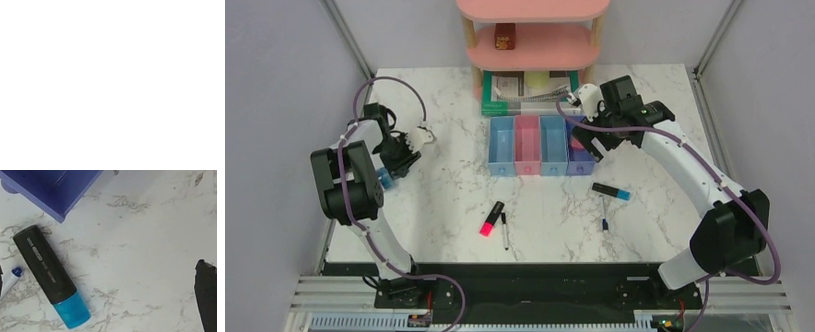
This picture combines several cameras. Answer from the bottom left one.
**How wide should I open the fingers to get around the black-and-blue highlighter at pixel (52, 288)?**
2.6 centimeters.

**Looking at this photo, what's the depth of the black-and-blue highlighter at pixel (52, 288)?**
30.9 centimeters.

